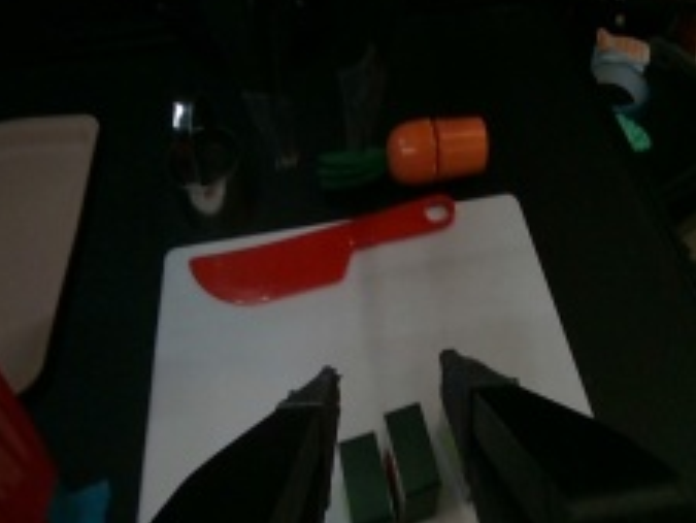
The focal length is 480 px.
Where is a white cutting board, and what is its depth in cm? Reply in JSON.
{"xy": [252, 372], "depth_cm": 29.3}
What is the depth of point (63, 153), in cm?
38.8
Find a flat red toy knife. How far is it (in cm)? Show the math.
Position in the image: (310, 255)
Endpoints: (204, 287), (450, 223)
Size in the image = sqrt((450 - 204)^2 + (287 - 223)^2) = 254 px
Actual size ≈ 17.3 cm
Distance from the camera = focal length * actual size / size in the image = 480 * 17.3 / 254 = 32.7 cm
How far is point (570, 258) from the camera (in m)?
0.33
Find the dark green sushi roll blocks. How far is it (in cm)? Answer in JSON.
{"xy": [366, 484], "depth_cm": 22.3}
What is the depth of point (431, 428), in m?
0.28
